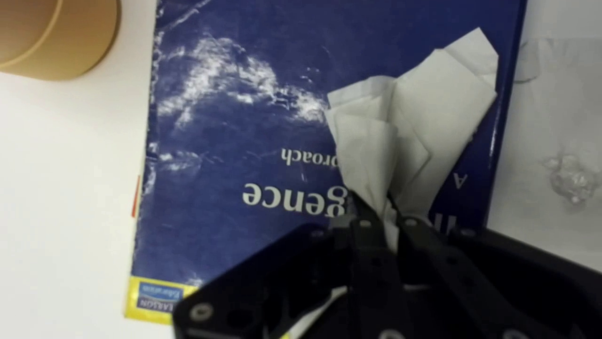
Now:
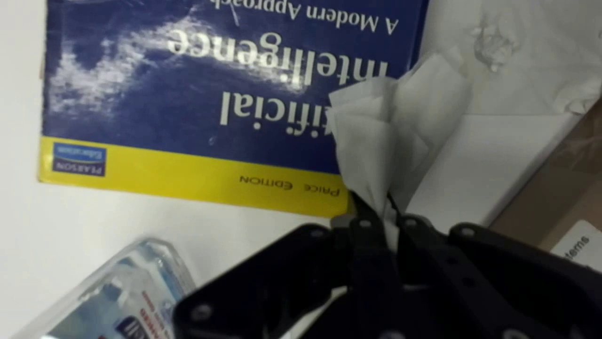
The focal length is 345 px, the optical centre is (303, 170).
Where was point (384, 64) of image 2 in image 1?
[453, 218]
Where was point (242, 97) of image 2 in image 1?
hidden
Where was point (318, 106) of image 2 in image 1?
hidden
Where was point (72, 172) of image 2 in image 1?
[152, 309]
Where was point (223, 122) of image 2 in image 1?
hidden
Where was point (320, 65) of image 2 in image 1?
hidden
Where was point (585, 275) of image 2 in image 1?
on the gripper
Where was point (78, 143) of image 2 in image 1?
[160, 283]
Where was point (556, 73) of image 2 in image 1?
out of view
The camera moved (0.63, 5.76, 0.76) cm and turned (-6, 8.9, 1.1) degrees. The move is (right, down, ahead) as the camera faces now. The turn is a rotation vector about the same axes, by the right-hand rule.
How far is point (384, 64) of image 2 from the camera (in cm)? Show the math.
Match in image 1: (453, 218)
Lens distortion: small
With the camera's turn undone = (453, 218) rotated by (6, -8.9, -1.1) degrees = (392, 178)
Disparity in y = 178 - 64 = 114 px
Pixels from centre = 178 - 170 = 8 px
Depth = (focal length × move down - pixels from centre × move ahead) / disparity = (345 × 5.76 - 8 × 0.76) / 114 = (1987.2 - 6.08) / 114 = 1981.12 / 114 = 17.4 cm
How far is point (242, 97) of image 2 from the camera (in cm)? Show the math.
Match in image 1: hidden, so can't triangulate
Depth by eye ≈ 17.4 cm
